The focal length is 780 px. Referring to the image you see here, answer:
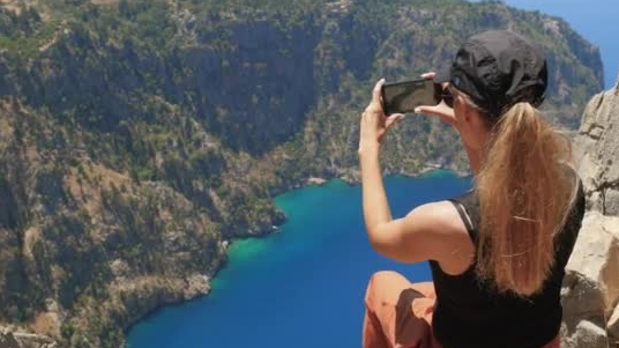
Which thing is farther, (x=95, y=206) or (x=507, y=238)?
(x=95, y=206)

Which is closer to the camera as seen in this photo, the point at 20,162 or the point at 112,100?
the point at 20,162

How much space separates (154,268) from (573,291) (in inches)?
2611

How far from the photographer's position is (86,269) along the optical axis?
6370cm

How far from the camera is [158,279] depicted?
68.3 meters

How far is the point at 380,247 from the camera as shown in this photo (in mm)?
3470

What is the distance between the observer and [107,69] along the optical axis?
253 feet

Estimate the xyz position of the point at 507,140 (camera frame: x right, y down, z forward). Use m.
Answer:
(0.78, -0.13, 3.06)

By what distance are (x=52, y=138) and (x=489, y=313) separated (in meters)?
65.1

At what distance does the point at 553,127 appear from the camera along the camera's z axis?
3175mm

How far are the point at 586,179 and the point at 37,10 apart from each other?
75.3 m

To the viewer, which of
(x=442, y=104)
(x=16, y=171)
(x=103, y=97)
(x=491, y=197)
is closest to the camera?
(x=491, y=197)

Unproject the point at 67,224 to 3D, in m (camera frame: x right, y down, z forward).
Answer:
(-19.42, 4.08, 62.68)

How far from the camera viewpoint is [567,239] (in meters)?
3.46

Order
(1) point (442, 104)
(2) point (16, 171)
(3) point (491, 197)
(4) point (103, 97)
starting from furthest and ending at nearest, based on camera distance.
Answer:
(4) point (103, 97) → (2) point (16, 171) → (1) point (442, 104) → (3) point (491, 197)

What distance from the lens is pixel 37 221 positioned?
198 feet

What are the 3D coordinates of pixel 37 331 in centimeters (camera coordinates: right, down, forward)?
(-1967, 1136, 5642)

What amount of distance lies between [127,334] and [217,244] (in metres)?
16.1

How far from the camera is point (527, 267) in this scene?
3.17 metres

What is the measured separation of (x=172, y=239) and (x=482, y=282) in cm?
7053

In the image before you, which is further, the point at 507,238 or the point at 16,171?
the point at 16,171

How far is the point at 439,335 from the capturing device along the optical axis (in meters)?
3.70

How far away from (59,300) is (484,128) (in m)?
60.3
